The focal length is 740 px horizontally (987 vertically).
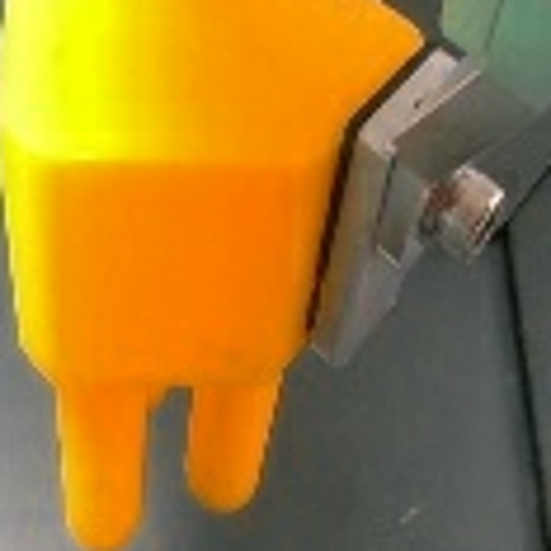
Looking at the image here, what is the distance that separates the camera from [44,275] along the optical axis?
4.51 inches

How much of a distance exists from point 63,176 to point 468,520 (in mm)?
241

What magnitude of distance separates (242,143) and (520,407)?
9.99 inches

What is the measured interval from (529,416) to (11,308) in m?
0.227

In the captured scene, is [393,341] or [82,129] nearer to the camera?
[82,129]

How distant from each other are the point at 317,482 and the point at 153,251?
20.1 cm

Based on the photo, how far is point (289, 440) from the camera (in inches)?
12.12

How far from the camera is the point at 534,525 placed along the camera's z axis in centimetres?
30.6

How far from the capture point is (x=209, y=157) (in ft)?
0.351

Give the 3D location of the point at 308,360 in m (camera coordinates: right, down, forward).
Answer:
(0.014, 0.028, 0.327)

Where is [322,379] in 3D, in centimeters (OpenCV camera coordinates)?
(1.9, 3.4, 32.3)

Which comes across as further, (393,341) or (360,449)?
(393,341)

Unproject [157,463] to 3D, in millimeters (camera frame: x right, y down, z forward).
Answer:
(-48, 57, 294)

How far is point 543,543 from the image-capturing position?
0.304 metres

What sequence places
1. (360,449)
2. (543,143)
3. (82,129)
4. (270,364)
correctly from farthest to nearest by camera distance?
(543,143) > (360,449) > (270,364) > (82,129)

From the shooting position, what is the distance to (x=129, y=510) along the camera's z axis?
17.0 cm

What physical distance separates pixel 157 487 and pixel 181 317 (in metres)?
0.179

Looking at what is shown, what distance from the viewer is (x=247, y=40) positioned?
0.122 metres

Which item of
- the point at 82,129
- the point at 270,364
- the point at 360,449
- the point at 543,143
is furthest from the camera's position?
the point at 543,143

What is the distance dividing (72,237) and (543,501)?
0.836ft

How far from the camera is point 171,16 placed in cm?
12.2

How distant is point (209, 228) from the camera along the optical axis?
0.113 metres
